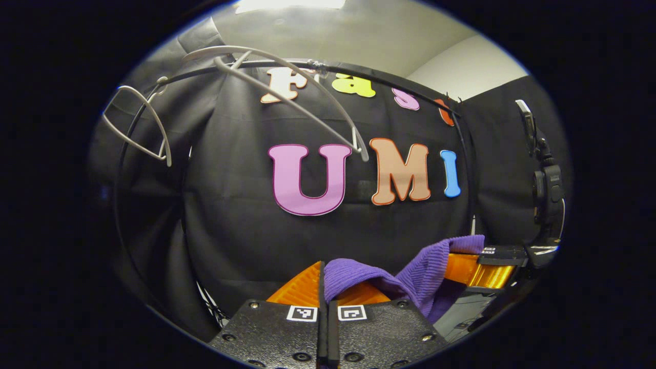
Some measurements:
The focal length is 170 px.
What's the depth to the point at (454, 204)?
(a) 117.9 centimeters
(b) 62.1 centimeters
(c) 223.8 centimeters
b
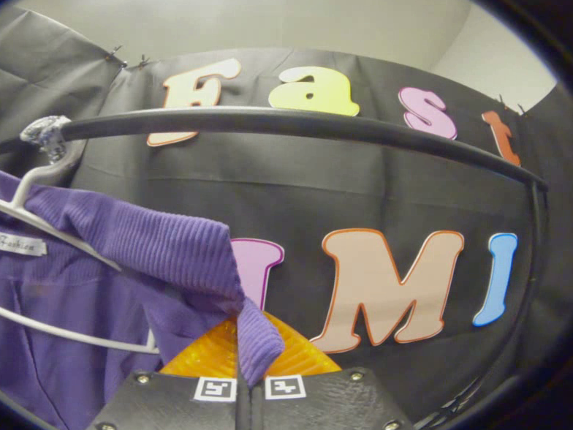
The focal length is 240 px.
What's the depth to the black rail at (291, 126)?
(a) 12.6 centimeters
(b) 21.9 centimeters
a
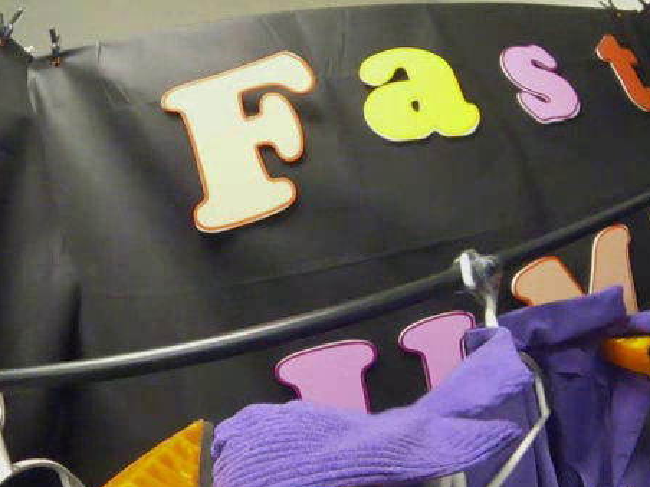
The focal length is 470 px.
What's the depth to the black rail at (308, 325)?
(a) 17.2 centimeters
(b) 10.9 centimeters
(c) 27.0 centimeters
c
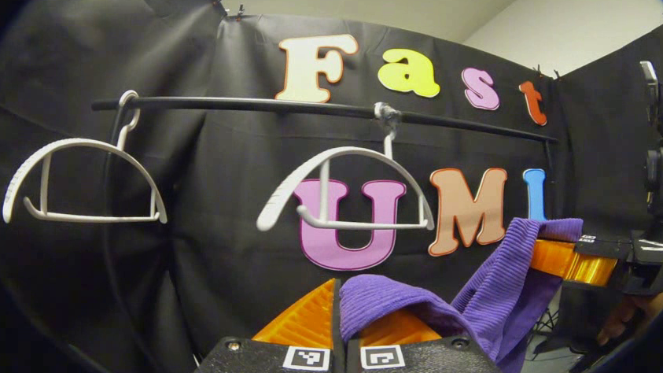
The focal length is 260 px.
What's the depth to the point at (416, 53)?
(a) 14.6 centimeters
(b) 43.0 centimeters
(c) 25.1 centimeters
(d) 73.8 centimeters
d
